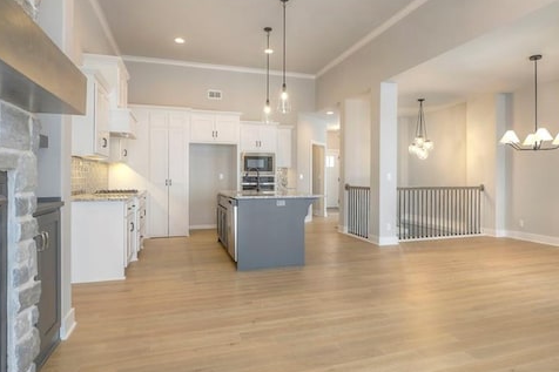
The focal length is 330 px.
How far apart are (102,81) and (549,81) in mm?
7383

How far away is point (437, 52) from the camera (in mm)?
4487

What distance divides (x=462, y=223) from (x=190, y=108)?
6577mm

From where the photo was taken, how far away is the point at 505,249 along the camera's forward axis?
18.1ft

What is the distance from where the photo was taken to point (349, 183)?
7.44 meters

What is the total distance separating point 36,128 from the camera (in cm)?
164

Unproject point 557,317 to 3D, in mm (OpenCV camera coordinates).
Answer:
(2383, 1127, 2801)

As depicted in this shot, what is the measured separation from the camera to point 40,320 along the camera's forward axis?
209 centimetres

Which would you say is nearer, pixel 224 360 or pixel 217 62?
pixel 224 360

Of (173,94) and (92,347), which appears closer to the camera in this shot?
(92,347)

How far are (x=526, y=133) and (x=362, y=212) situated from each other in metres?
3.50

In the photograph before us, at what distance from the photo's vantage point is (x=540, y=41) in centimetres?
407

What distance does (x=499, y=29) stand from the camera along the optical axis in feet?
12.2

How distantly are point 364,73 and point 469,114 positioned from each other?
289cm

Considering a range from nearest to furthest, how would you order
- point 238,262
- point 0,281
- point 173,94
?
point 0,281, point 238,262, point 173,94

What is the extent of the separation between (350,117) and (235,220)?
4187 millimetres

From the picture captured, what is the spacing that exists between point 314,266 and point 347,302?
4.24 ft

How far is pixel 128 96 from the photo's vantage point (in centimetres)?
711

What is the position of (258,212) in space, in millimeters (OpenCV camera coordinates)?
(-266, 352, 4358)

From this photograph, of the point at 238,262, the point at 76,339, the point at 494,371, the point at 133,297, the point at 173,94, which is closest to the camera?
the point at 494,371

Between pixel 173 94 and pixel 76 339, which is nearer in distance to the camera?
pixel 76 339

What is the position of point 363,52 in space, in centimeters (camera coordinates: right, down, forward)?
(161, -256, 627)

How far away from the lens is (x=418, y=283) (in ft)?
12.3
